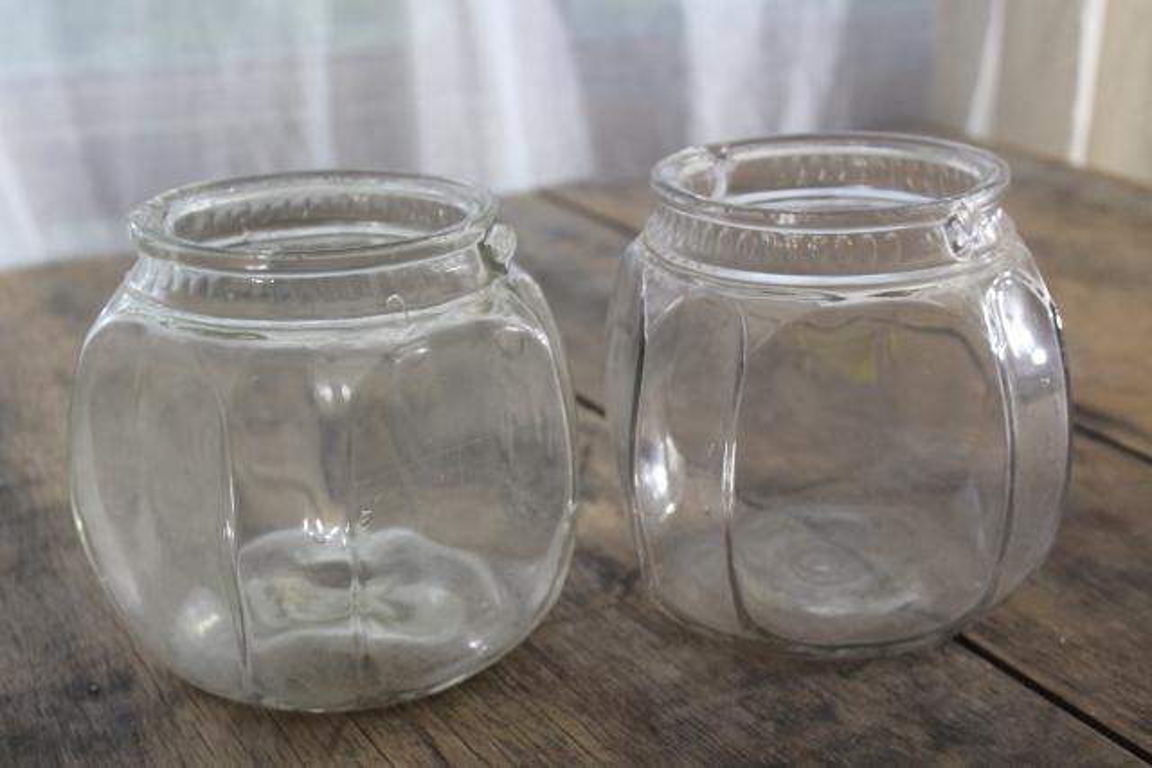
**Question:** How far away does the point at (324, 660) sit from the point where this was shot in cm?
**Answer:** ~72.3 cm.

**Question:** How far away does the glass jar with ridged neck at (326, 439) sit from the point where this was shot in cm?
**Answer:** ~70.8 cm.

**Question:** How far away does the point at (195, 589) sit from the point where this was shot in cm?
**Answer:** ~72.5 cm.

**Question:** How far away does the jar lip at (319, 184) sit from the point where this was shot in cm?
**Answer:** ~78.2 cm.

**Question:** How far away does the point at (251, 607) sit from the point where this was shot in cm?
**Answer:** ~73.1 cm.

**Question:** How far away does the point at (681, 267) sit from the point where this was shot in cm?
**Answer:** ~75.2 cm.

